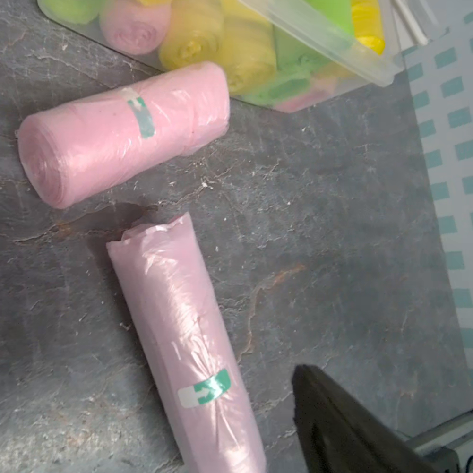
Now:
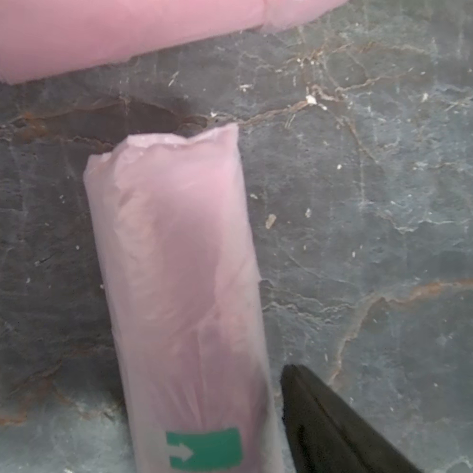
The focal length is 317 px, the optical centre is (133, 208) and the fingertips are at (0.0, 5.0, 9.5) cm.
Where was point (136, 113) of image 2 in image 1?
[119, 209]
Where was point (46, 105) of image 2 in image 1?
[68, 214]
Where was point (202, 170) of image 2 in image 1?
[181, 239]
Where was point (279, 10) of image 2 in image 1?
[189, 148]
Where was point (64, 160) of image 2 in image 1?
[85, 247]
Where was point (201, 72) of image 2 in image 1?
[148, 178]
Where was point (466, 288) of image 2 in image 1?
[294, 272]
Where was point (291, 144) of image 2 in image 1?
[200, 211]
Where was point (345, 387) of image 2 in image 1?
[256, 346]
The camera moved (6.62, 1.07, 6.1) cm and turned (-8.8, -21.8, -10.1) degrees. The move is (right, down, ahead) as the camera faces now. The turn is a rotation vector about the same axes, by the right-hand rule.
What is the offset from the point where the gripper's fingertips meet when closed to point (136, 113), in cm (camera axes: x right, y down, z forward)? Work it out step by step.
In image 1: (119, 209)
Lens distortion: small
Without the rotation = (119, 209) rotated by (8.8, 21.8, 10.1) degrees = (249, 167)
Shift in x = 249 - 136 = 113 px
Pixels from centre = 249 - 133 = 116 px
Depth = (focal length · move right - pixels from centre · move ahead) / shift = (317 · 6.62 - 116 · 6.1) / 113 = (2098.54 - 707.6) / 113 = 1390.94 / 113 = 12.3 cm
Right of the camera ≈ 0.1 cm
Down from the camera ≈ -3.4 cm
Offset = (right, down, depth) - fingertips = (0.1, -3.4, 12.3) - (0.0, 5.0, 9.5) = (0.1, -8.4, 2.8) cm
If I closed now, would that point be between the fingertips? no
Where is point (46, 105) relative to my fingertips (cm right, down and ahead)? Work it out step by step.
In image 1: (68, 214)
Lens distortion: small
Without the rotation = (68, 214) rotated by (8.8, 21.8, 10.1) degrees = (194, 164)
Shift in x = 194 - 46 = 148 px
Pixels from centre = 194 - 133 = 61 px
Depth = (focal length · move right - pixels from centre · move ahead) / shift = (317 · 6.62 - 61 · 6.1) / 148 = (2098.54 - 372.1) / 148 = 1726.44 / 148 = 11.7 cm
Right of the camera ≈ -3.2 cm
Down from the camera ≈ -3.5 cm
Offset = (right, down, depth) - fingertips = (-3.2, -3.5, 11.7) - (0.0, 5.0, 9.5) = (-3.2, -8.5, 2.2) cm
If I closed now, would that point be between the fingertips? no
